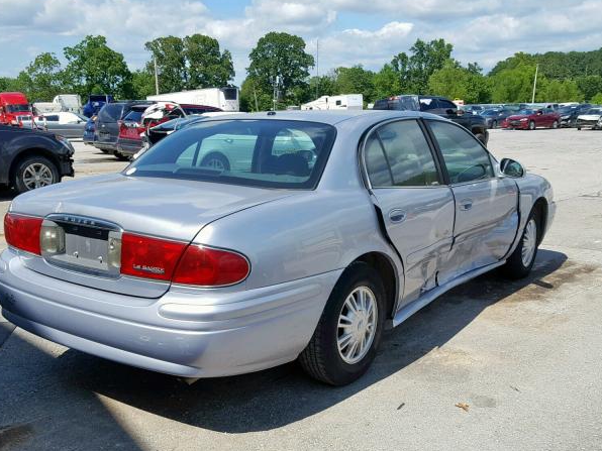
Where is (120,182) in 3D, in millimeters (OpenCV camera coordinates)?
(-1049, -253, 3707)

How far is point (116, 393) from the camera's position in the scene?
3.42 m

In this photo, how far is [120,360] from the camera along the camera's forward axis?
9.63 ft

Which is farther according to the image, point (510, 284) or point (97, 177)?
point (510, 284)

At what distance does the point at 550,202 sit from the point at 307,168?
343cm

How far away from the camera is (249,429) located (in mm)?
3090

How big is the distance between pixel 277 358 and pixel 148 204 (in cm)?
97

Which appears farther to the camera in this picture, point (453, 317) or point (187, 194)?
point (453, 317)

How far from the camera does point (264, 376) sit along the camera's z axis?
369cm

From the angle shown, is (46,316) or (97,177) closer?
(46,316)

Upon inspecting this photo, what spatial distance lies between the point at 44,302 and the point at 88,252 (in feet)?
1.19

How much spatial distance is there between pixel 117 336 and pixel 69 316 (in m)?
0.33

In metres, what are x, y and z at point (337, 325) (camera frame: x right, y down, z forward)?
(0.19, 0.52, 3.35)

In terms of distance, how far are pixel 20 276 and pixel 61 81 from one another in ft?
267

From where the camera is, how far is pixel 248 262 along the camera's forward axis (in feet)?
9.29

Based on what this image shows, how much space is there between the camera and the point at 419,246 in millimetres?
4016

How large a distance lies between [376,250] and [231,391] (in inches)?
43.9

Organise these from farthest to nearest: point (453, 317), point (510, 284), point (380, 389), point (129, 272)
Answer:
point (510, 284)
point (453, 317)
point (380, 389)
point (129, 272)

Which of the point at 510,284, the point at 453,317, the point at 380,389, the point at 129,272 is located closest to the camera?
the point at 129,272

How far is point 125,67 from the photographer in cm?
7825

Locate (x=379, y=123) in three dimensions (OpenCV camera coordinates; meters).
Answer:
(0.50, -0.65, 4.08)

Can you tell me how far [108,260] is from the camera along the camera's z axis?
3.00 meters

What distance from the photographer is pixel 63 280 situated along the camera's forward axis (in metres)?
3.18
